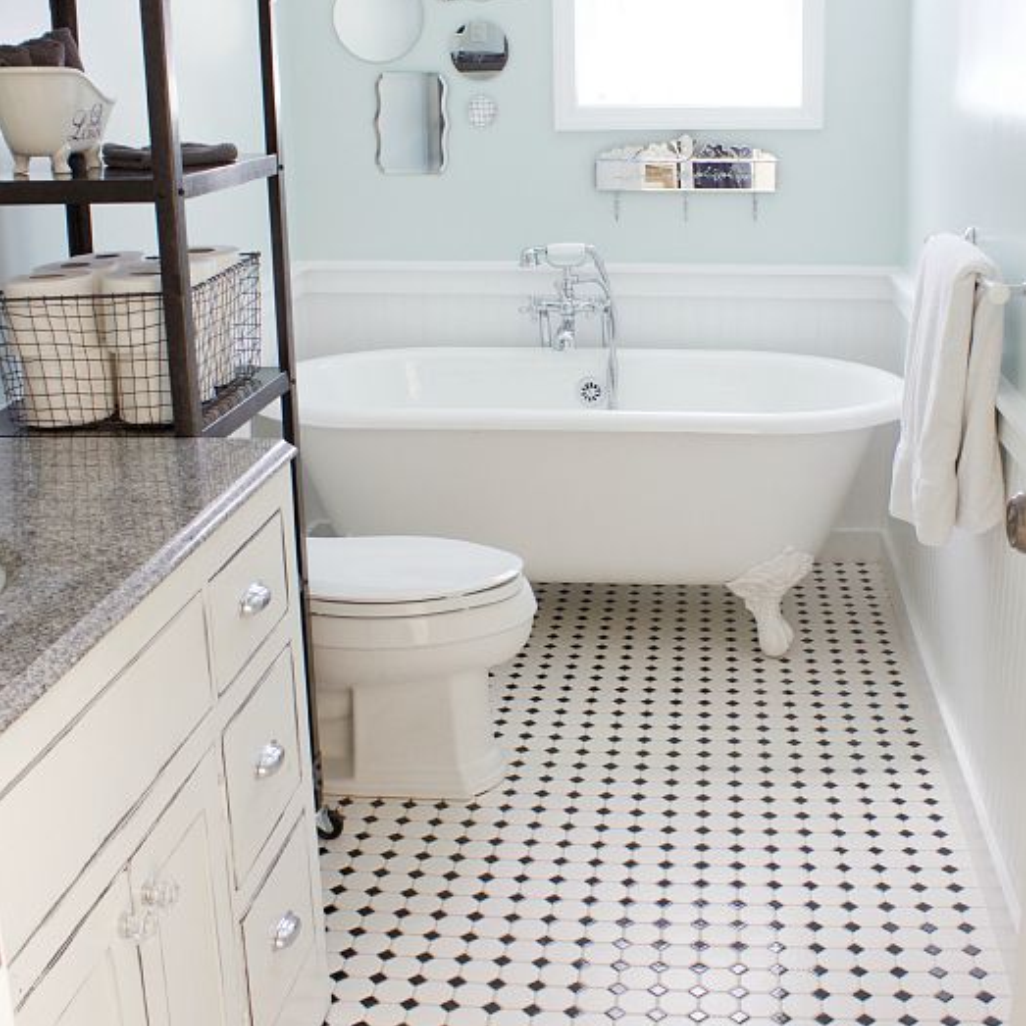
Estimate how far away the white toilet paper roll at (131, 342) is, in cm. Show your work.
Edge pixels: (127, 261), (143, 427)
True span ≈ 24.3 cm
Span in the image = sqrt((143 - 127)^2 + (427 - 261)^2) = 167 px
Focal length ≈ 1520 px
Depth = focal length * true span / span in the image = 1520 * 24.3 / 167 = 221.2 cm
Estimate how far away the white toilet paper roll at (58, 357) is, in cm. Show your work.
Edge pixels: (48, 267), (67, 429)
True span ≈ 23.5 cm
Span in the image = sqrt((67 - 48)^2 + (429 - 267)^2) = 163 px
Depth = focal length * true span / span in the image = 1520 * 23.5 / 163 = 219.1 cm
